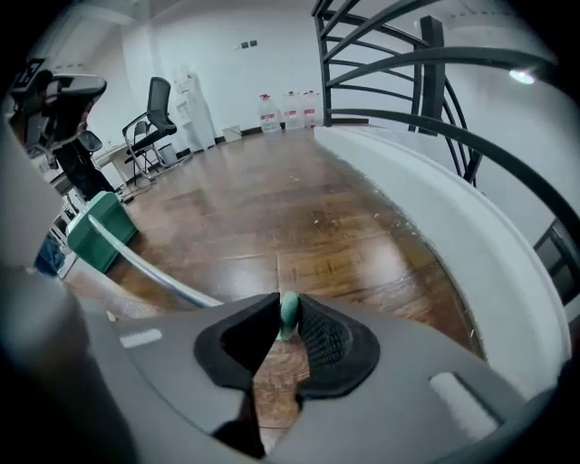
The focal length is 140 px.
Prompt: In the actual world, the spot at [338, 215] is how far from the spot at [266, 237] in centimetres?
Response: approx 17.2 cm

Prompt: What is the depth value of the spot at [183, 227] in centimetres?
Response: I'd say 35.4 cm.

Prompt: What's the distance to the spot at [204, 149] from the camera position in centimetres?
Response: Maybe 150.0 cm.

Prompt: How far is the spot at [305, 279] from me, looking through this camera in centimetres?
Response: Somewhere near 21.4 cm.

